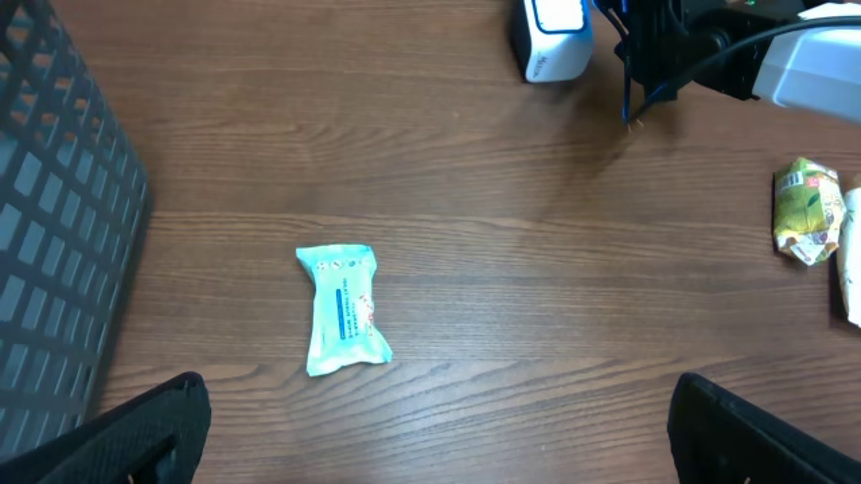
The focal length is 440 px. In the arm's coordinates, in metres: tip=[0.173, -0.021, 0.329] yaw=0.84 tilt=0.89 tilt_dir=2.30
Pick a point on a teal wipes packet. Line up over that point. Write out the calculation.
Teal wipes packet: pixel (347, 342)
Going straight down, the gripper lands at: (377, 431)
Offset right in the image: about -0.033 m
Offset up in the image: about 0.074 m
Image right, in the arm's axes = (cos(yaw), sin(yaw)) = (cos(0.84), sin(0.84)) = (0.667, 0.745)
Image up, in the arm's axes = (-sin(yaw), cos(yaw)) = (-0.745, 0.667)
Move = offset right * image right + offset up * image up = -0.033 * (0.667, 0.745) + 0.074 * (-0.745, 0.667) = (-0.077, 0.025) m
Goal = tip + move = (0.173, -0.021) + (-0.077, 0.025) = (0.096, 0.004) m
Distance to move = sqrt((-0.077)^2 + 0.025^2) = 0.081 m
Lined up already (within 0.02 m)? 0.081 >= 0.02, so no
